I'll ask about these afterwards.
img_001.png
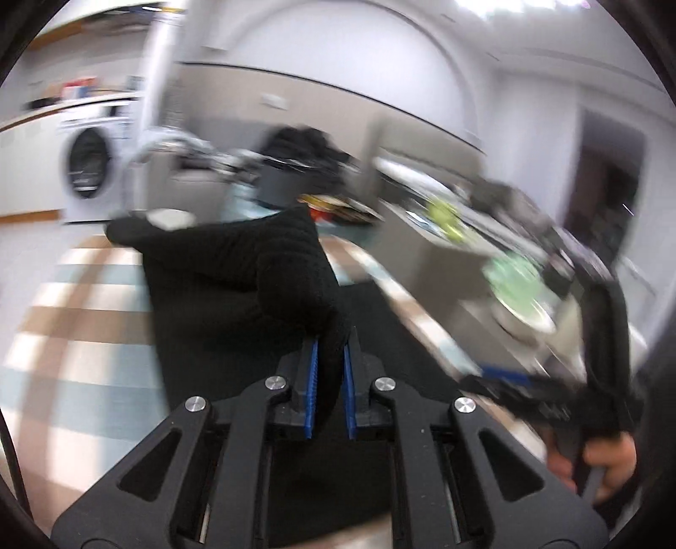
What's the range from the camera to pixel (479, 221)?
about 1.63 m
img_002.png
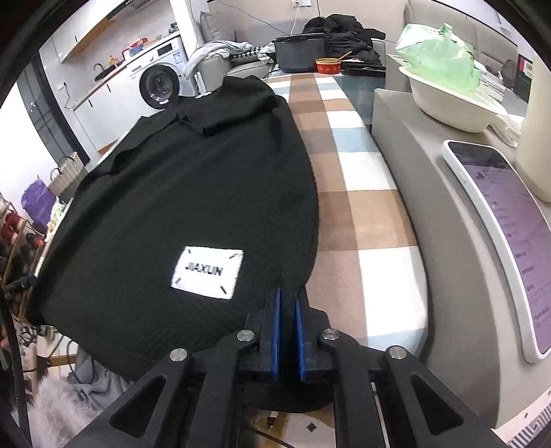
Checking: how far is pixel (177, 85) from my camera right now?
about 1.64 m
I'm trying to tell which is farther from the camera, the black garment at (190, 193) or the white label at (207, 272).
the black garment
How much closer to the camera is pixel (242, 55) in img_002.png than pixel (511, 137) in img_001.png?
1.48 m
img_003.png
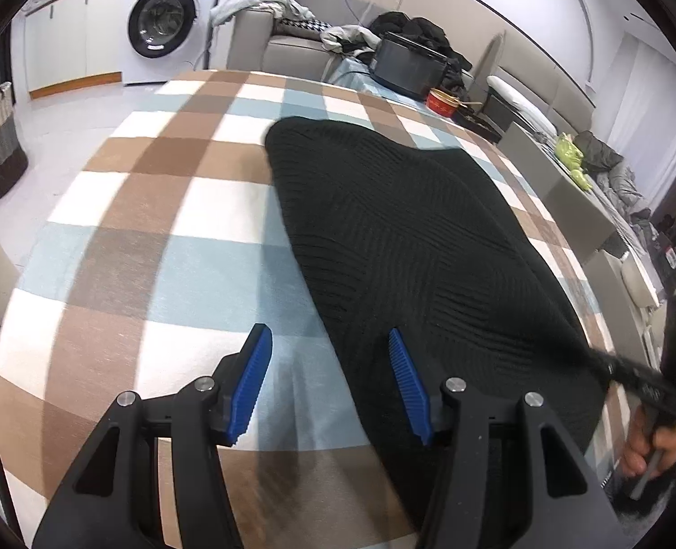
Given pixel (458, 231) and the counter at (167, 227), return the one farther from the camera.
pixel (458, 231)
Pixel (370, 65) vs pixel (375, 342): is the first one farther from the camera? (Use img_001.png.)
yes
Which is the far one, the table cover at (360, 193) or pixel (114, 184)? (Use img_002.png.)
pixel (114, 184)
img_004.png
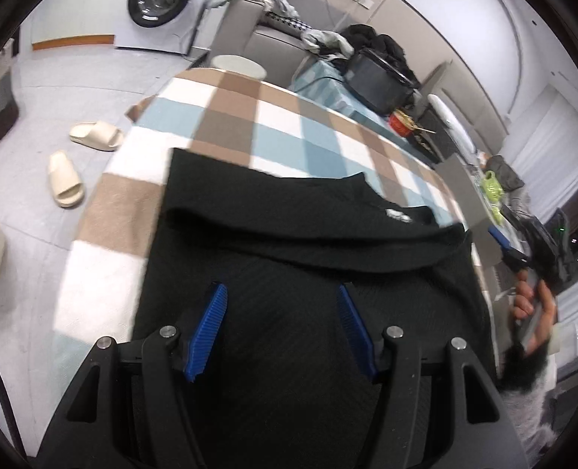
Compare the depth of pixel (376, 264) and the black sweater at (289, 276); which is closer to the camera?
the black sweater at (289, 276)
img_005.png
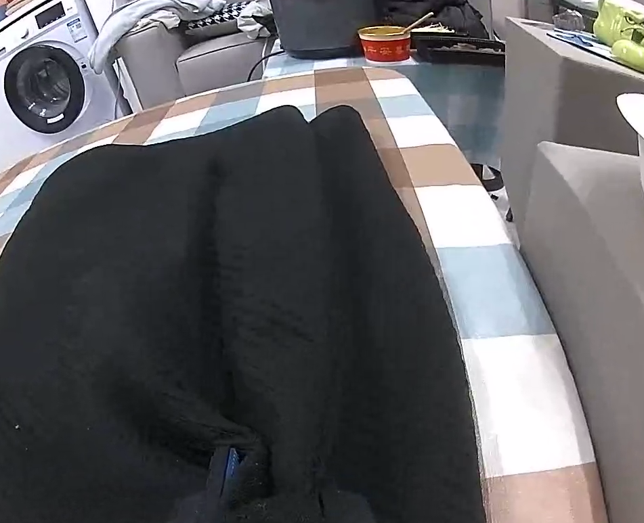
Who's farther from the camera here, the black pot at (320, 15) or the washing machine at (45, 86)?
the washing machine
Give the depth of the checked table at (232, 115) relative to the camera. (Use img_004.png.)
about 0.26 m
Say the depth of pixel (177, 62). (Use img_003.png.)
about 1.19 m
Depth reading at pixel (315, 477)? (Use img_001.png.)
about 0.17 m
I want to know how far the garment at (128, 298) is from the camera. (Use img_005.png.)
about 0.18 m
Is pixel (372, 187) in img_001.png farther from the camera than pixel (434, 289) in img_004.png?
yes
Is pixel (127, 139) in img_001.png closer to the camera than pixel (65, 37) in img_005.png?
yes
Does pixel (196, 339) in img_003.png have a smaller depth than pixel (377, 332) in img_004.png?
no
